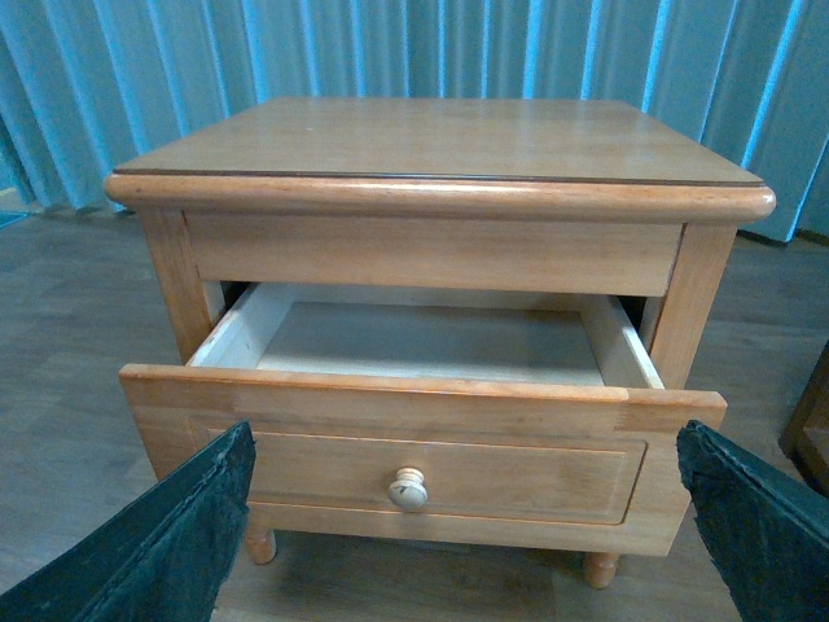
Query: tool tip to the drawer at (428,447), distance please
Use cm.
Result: 23.8 centimeters
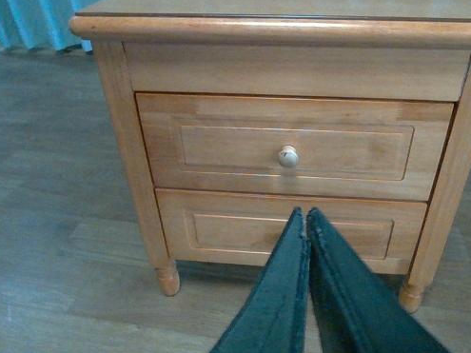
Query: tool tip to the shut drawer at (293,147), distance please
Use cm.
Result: 37.1 centimeters
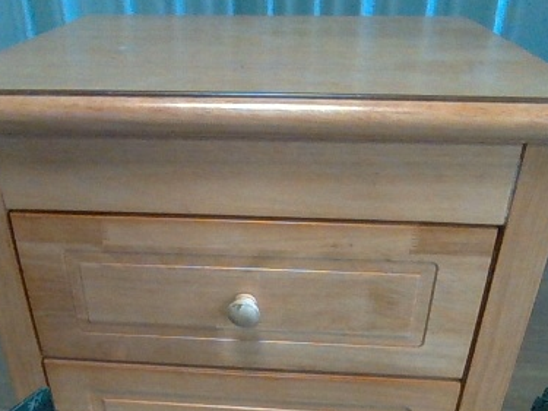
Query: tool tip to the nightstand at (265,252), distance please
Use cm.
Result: 34.9 centimeters
